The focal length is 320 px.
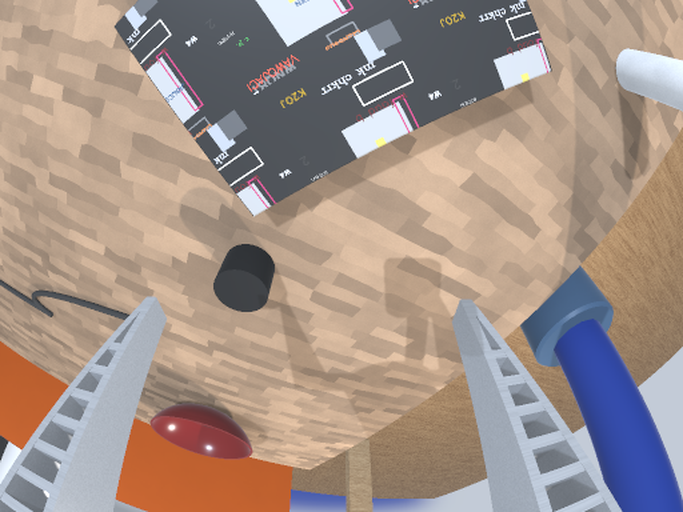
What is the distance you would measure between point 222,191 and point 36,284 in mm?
256

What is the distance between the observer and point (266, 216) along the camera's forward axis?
0.603 feet

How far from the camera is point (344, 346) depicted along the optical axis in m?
0.254

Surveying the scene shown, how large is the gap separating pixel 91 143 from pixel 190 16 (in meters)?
0.111

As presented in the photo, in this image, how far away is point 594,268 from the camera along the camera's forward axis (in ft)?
4.437

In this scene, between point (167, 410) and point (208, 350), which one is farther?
point (167, 410)

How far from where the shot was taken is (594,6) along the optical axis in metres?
0.100

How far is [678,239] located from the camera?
48.43 inches

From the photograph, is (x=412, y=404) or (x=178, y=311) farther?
(x=412, y=404)

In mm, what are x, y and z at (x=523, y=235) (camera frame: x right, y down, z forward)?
(123, -14, 192)

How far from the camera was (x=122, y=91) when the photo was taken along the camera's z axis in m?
0.133

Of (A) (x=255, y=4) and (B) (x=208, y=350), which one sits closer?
(A) (x=255, y=4)

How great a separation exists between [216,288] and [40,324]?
0.305 metres

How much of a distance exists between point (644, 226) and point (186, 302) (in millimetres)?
2034

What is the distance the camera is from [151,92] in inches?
5.37

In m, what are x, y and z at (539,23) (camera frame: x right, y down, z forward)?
(0.104, -0.122, 0.113)

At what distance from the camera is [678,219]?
1147 millimetres

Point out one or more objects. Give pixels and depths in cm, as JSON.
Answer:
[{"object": "bowl", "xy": [202, 434], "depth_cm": 35.9}, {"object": "cap", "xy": [244, 278], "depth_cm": 17.7}, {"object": "box", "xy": [323, 76], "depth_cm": 11.6}, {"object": "cylinder", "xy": [646, 79], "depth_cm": 9.8}]
